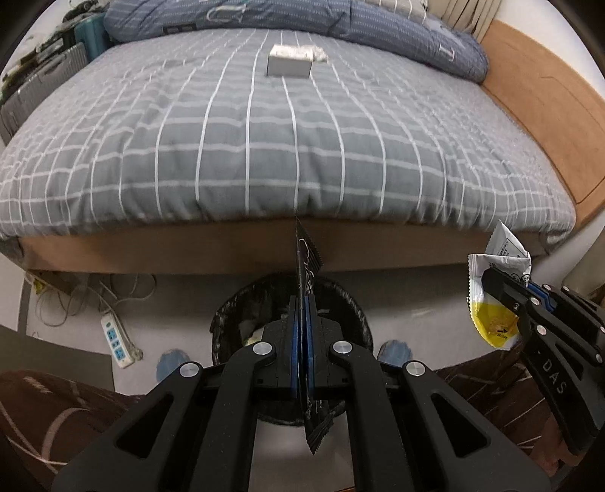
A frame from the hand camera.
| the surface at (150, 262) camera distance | 13.5 inches. |
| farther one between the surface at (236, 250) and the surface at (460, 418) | The surface at (236, 250). |
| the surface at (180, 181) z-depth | 7.8 inches. |
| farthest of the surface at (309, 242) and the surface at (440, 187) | The surface at (440, 187). |
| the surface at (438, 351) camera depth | 25.5 inches. |
